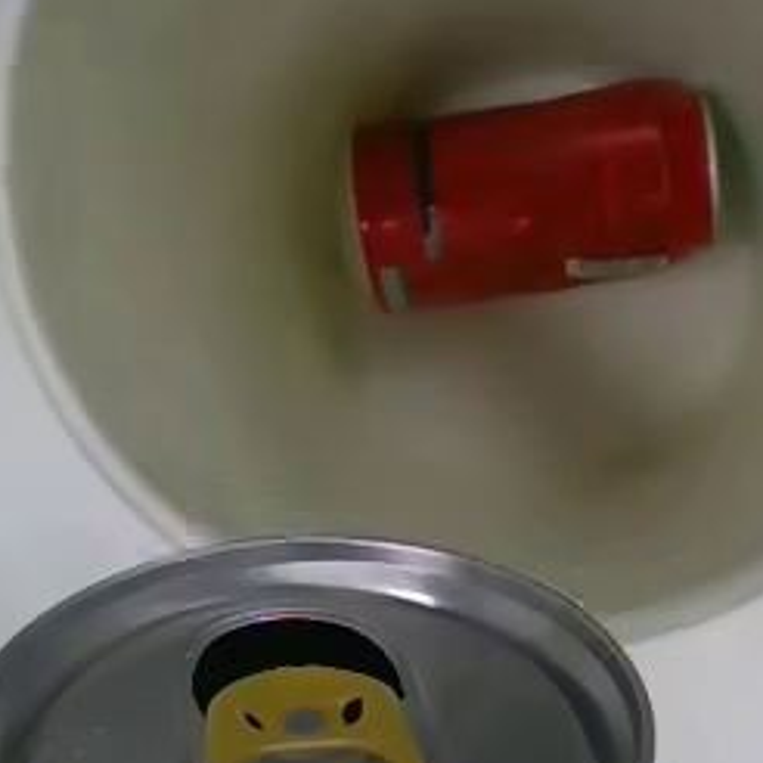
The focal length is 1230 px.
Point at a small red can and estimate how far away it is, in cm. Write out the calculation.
Pixel: (538, 193)
Opposite edges: (353, 228), (735, 162)
Size in pixels = sqrt((735 - 353)**2 + (228 - 162)**2) = 388 px
Real size ~ 13.6 cm
Depth = focal length * real size / size in pixels = 1230 * 13.6 / 388 = 43.1 cm
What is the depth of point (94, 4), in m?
0.275
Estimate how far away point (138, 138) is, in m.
0.309
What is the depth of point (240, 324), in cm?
36.2
